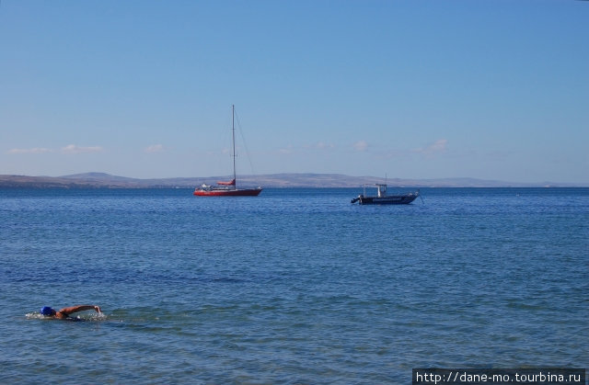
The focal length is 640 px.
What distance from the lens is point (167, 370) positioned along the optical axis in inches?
588

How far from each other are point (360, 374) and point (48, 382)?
6921 mm

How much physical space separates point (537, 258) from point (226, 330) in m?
23.2

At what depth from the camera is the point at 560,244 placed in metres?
43.9

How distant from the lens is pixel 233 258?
36.4 m

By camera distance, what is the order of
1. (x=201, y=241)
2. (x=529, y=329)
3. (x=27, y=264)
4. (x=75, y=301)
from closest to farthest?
(x=529, y=329) → (x=75, y=301) → (x=27, y=264) → (x=201, y=241)

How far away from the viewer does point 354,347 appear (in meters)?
16.6

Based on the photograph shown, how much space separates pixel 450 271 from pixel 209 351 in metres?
17.1

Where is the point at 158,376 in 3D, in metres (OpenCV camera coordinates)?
(-3.07, 4.17, 14.56)

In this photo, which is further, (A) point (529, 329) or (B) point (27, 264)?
(B) point (27, 264)

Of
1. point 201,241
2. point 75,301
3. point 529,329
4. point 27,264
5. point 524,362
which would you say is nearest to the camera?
point 524,362

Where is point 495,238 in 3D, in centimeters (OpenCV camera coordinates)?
(1558, 357, 4984)

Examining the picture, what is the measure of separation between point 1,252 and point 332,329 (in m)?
29.1

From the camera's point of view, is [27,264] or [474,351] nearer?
[474,351]

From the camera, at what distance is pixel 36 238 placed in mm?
50688

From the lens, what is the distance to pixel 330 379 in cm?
1420

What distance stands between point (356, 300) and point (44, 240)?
3373cm

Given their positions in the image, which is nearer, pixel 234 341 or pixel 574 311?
pixel 234 341

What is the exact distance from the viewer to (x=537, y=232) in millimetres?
55281

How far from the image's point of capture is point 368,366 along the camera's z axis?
15117 millimetres

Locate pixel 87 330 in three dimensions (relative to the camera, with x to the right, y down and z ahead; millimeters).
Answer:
(-6037, 4033, 18797)

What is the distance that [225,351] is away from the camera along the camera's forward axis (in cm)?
1641

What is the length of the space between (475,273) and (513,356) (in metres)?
14.3
